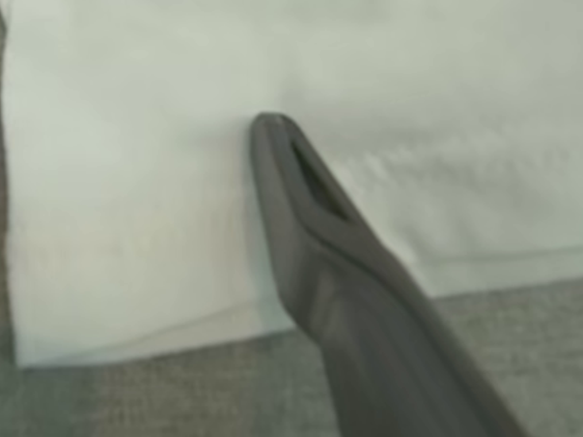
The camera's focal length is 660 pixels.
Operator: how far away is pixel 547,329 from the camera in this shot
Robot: 0.130 m
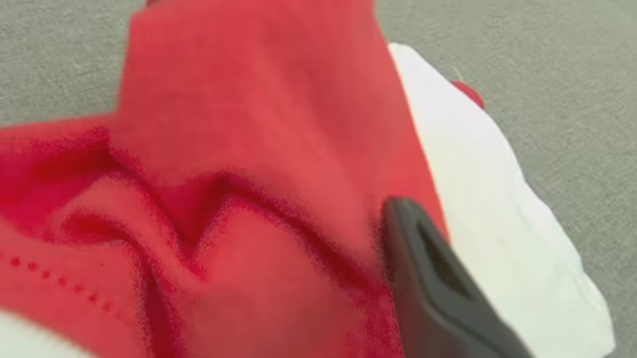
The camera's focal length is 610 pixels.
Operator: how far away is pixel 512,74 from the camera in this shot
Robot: 0.363 m
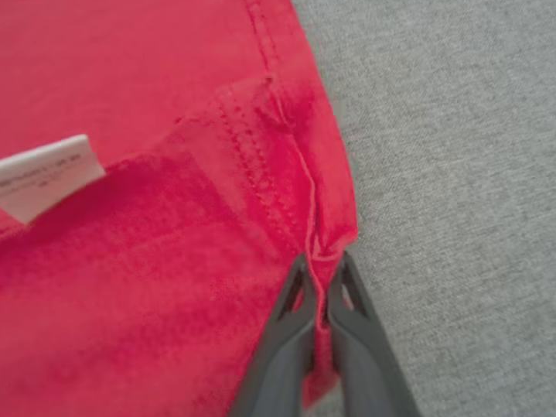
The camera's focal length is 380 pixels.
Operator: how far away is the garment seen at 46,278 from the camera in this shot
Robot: 0.124 m
